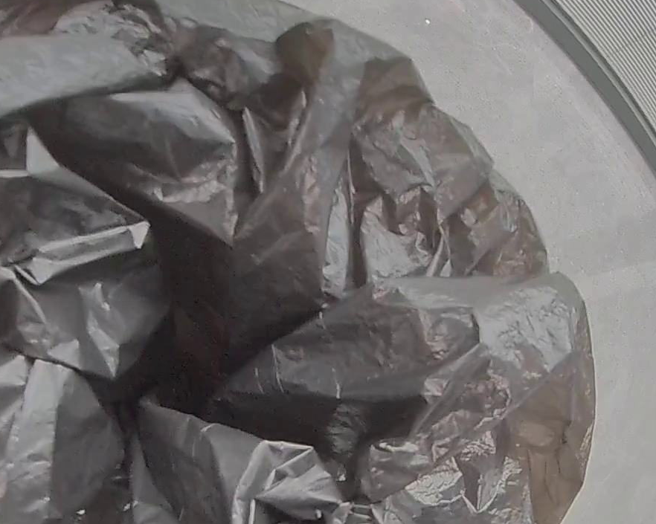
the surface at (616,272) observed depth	71 cm
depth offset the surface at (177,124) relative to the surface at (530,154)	-55 cm
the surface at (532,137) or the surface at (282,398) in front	The surface at (282,398)
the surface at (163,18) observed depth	8 cm
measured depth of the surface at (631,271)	75 cm
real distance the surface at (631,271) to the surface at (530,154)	41 cm
